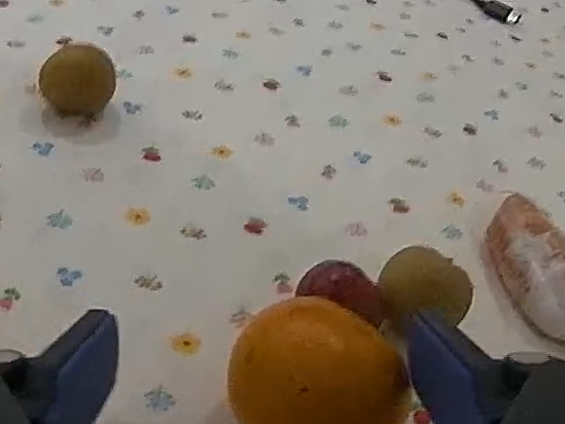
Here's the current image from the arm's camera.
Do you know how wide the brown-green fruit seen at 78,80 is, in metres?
0.028 meters
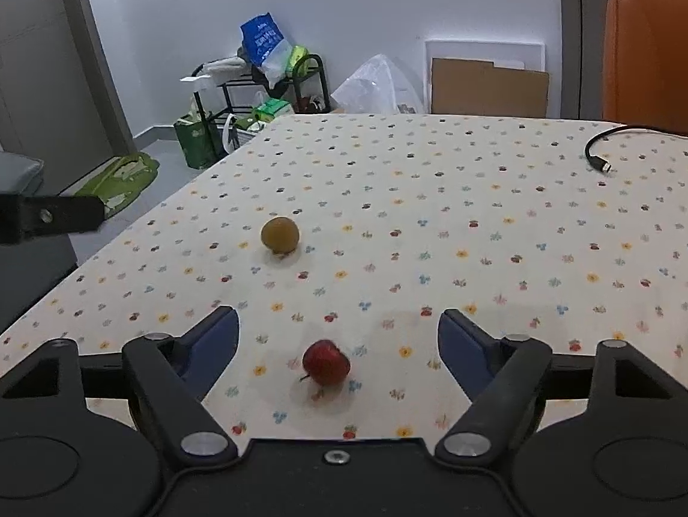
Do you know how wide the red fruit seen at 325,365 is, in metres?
0.024 meters
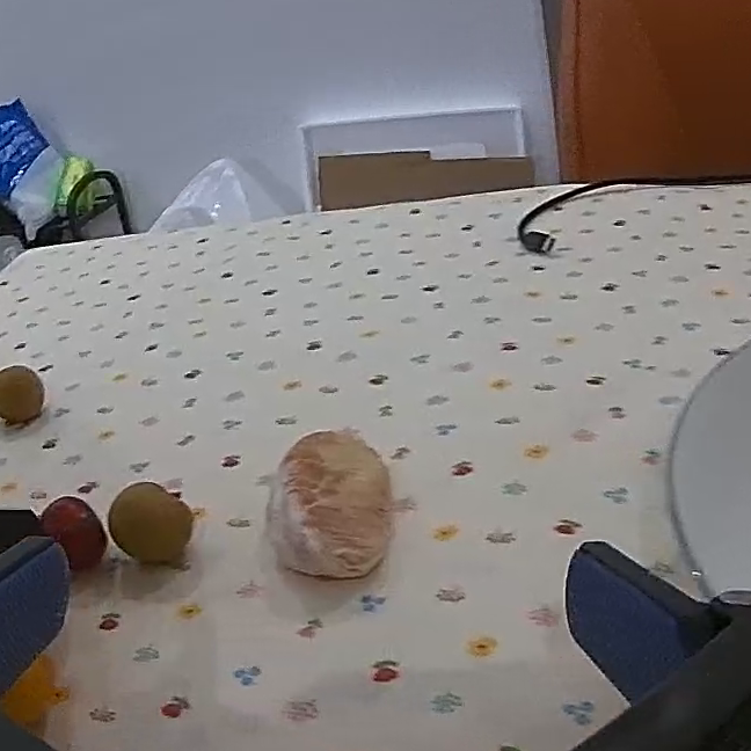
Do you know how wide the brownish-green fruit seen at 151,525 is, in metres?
0.029 meters
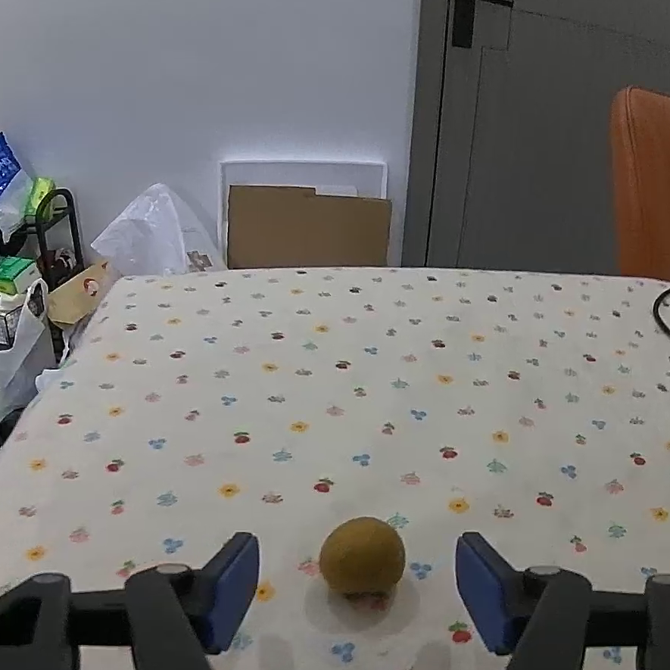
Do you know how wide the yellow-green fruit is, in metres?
0.027 meters
